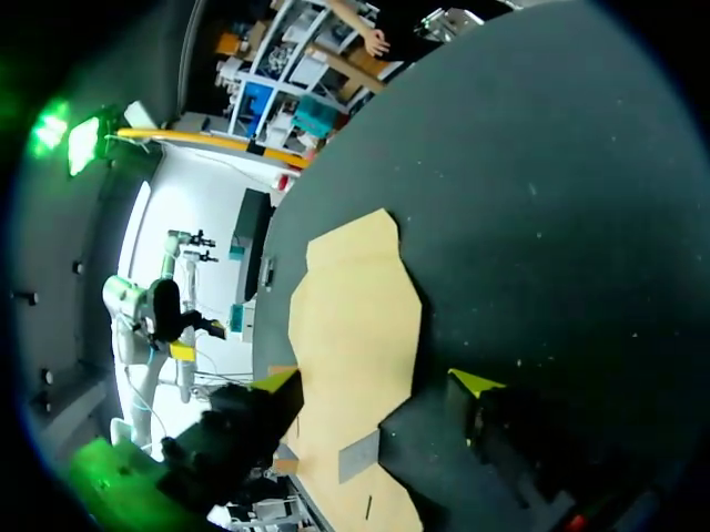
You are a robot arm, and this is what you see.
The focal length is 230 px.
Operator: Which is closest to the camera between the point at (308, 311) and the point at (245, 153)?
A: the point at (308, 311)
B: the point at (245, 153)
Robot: A
